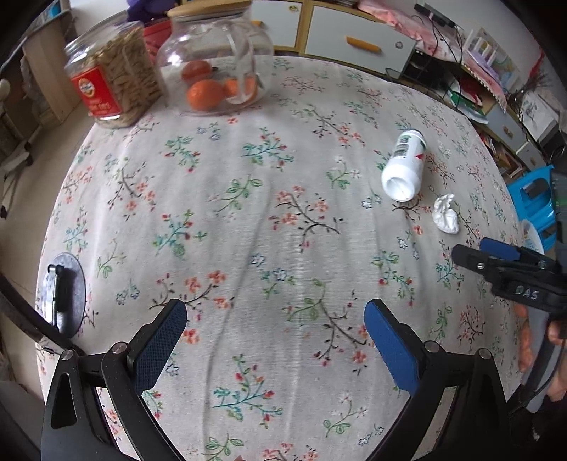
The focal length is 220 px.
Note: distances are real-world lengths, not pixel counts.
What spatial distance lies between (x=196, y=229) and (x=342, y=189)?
12.4 cm

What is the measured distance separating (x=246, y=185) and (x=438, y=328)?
0.212m

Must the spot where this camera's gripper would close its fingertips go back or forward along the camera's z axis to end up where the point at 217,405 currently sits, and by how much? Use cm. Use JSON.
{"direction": "back", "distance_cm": 2.1}

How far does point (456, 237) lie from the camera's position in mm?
181

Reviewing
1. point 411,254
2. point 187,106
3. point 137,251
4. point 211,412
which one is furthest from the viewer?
point 187,106

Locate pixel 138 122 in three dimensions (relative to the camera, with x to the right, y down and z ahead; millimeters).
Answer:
(-167, -140, 195)

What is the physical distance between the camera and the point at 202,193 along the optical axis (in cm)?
16.4

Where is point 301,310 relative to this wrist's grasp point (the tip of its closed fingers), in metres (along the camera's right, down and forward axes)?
(0.016, 0.014, 0.009)

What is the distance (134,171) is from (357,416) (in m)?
0.283

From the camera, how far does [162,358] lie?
73 millimetres

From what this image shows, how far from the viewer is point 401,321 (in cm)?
14.1

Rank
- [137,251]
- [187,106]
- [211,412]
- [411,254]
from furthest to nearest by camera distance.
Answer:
[187,106] > [411,254] > [137,251] > [211,412]

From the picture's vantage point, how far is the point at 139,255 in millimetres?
141

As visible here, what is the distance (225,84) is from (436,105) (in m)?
0.420

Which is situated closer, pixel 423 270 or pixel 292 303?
pixel 292 303

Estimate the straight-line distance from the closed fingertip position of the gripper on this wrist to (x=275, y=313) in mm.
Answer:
17

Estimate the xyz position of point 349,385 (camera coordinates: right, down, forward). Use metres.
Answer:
(0.051, 0.104, 0.122)

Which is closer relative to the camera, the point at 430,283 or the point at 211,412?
the point at 211,412

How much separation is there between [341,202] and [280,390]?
15.1cm

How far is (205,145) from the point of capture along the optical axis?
0.599ft

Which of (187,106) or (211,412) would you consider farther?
(187,106)

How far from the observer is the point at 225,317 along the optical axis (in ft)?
0.438

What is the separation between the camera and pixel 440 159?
0.739 ft

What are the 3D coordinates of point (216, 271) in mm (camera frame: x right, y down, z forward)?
(-42, 23, 144)

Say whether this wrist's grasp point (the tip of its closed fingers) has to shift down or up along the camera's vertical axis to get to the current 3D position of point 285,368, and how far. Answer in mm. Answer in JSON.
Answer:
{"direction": "down", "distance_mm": 50}

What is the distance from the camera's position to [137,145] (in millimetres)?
180
